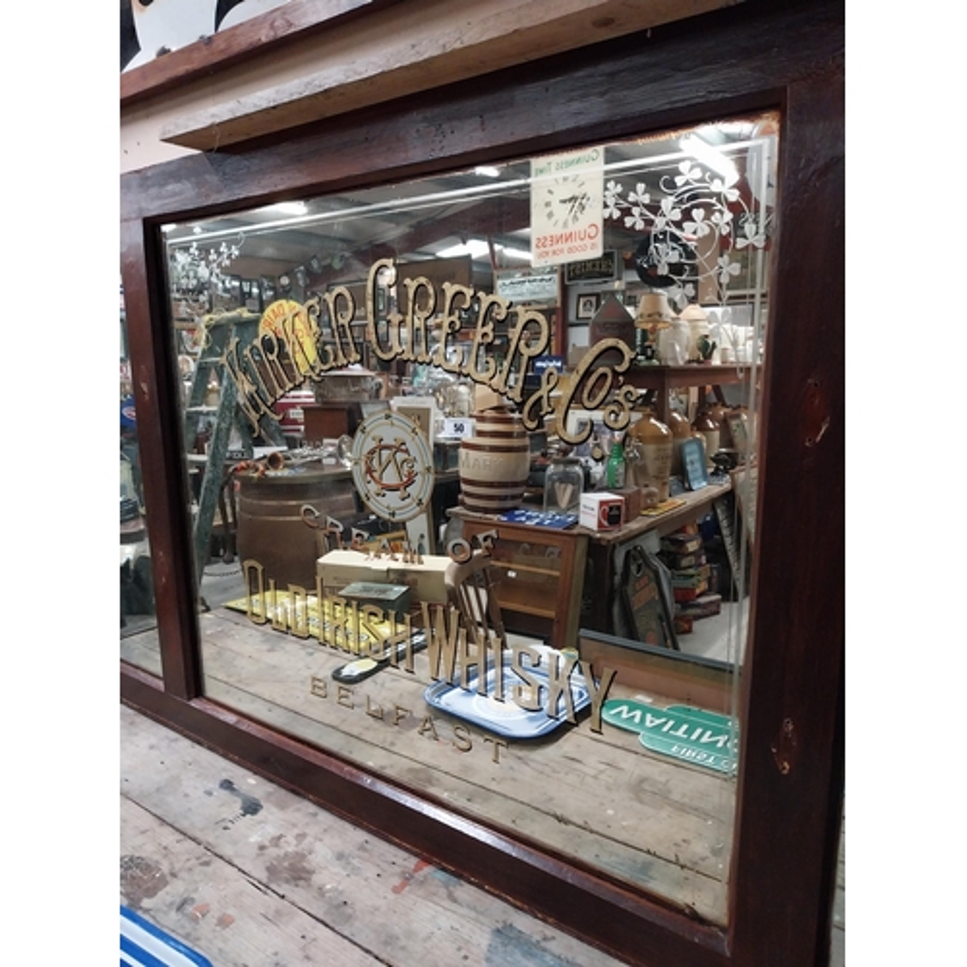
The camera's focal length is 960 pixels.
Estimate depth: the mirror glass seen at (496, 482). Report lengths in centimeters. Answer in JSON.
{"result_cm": 100.6}
